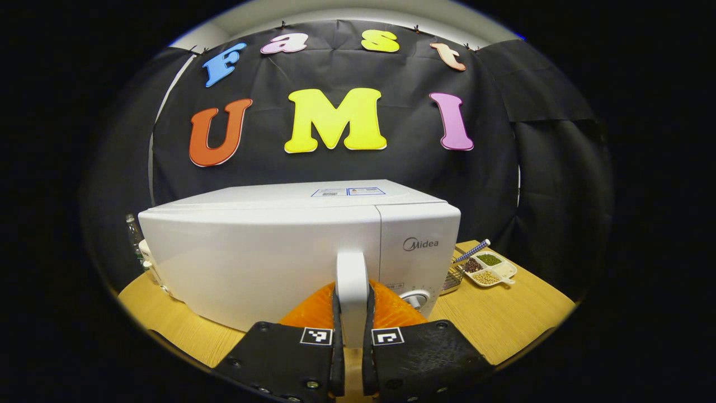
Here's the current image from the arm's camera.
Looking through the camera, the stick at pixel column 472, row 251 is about 10.1 inches away.
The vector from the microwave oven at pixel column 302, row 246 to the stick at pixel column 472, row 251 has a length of 11.2 inches.
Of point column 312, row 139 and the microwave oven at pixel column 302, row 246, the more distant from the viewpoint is point column 312, row 139.
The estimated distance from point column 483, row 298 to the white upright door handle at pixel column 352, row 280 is 13.1 inches.
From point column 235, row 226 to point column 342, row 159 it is 19.7 inches.
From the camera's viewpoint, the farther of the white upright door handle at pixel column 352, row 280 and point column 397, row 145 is point column 397, row 145.
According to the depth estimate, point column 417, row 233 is 5.0 inches from the camera.
